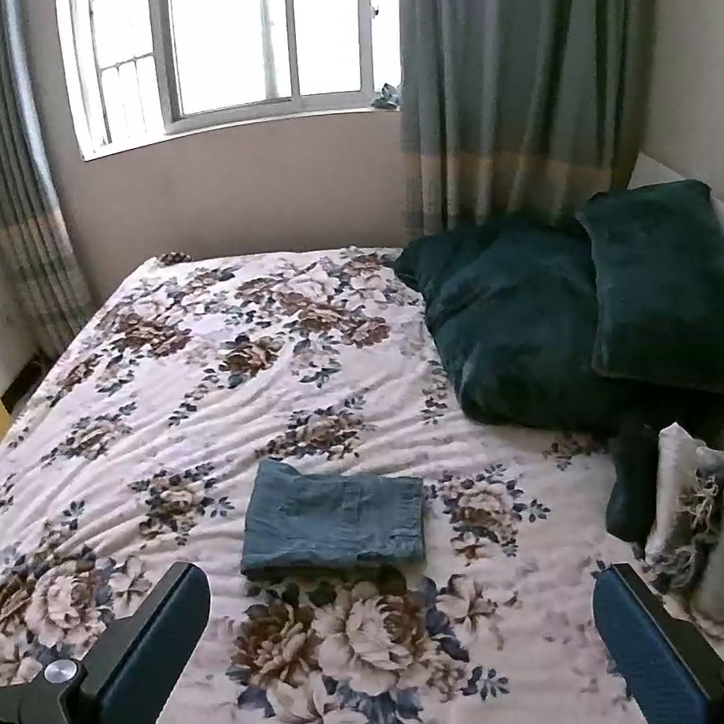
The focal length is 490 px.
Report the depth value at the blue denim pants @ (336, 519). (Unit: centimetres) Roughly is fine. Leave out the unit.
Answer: 88
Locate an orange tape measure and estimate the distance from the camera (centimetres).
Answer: orange tape measure not visible
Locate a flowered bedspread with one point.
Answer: (214, 407)
